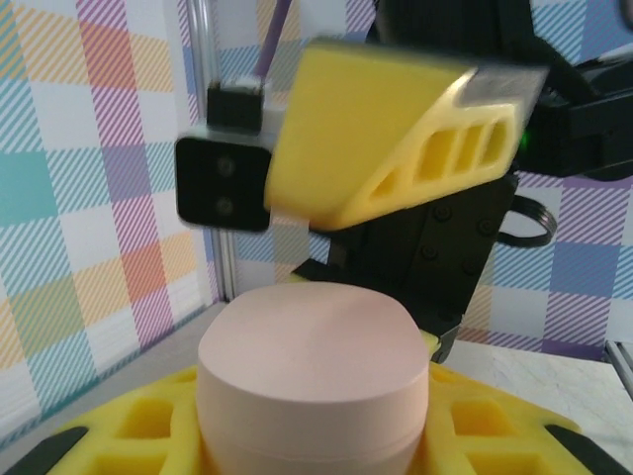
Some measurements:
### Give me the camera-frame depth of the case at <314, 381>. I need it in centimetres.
5.2 cm.

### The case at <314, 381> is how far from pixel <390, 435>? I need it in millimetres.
13 mm.

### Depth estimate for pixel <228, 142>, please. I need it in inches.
6.1 in.

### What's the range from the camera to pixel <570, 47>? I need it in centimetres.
56.2 cm.

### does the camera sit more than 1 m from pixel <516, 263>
No.

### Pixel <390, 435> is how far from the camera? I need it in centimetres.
5.2 cm.

